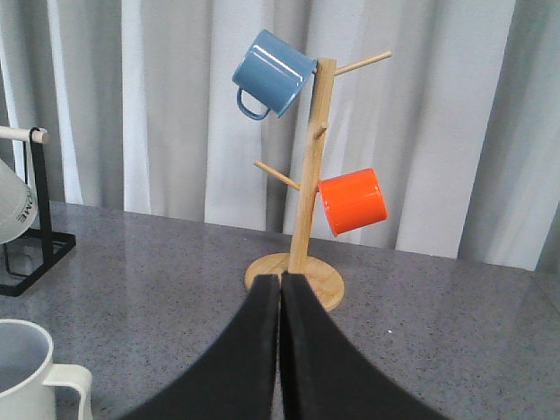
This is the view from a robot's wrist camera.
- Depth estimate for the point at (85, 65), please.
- 662 mm
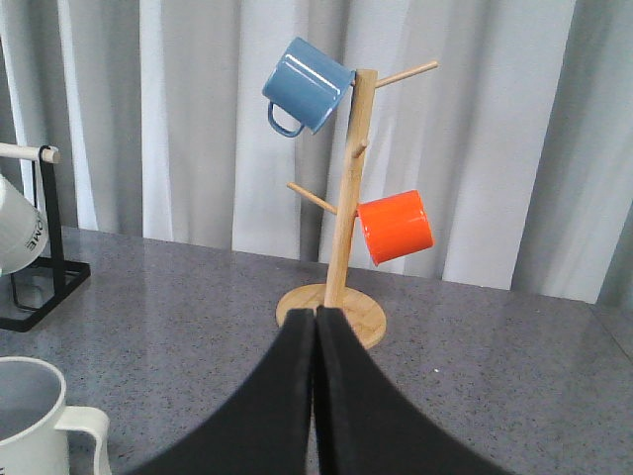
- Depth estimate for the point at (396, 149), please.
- 639 mm
